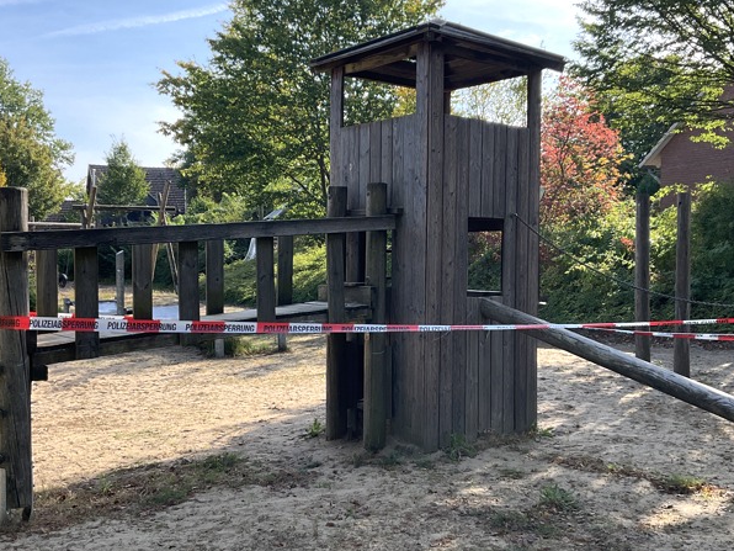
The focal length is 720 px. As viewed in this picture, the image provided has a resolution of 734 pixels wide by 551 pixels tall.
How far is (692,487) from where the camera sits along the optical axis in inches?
200

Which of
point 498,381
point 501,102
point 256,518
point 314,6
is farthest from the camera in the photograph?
point 501,102

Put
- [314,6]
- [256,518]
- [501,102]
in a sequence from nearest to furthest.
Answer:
[256,518], [314,6], [501,102]

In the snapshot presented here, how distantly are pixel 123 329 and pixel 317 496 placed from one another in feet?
5.72

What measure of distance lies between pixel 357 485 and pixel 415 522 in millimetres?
851

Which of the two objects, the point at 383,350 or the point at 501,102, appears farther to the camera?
the point at 501,102

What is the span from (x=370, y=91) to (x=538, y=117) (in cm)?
1099

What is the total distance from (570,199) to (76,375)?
13.6 metres

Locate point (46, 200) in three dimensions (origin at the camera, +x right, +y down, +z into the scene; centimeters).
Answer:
(-1685, -396, 3793)

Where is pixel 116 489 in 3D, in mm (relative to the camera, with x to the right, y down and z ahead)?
(-1814, 1551, 5271)

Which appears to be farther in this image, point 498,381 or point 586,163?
point 586,163

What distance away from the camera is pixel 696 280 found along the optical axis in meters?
13.6

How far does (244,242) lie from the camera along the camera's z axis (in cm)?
3022

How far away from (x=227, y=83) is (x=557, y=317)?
385 inches

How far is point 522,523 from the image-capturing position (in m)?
4.42

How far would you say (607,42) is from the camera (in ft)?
45.8

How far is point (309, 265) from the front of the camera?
22.2m

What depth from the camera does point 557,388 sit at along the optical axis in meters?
8.76

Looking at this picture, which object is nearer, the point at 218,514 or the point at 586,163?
the point at 218,514

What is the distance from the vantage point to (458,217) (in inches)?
237

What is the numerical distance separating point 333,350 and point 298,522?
2105mm

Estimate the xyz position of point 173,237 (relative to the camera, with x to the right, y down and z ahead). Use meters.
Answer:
(-1.29, -0.25, 4.78)

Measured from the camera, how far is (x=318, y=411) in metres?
7.79
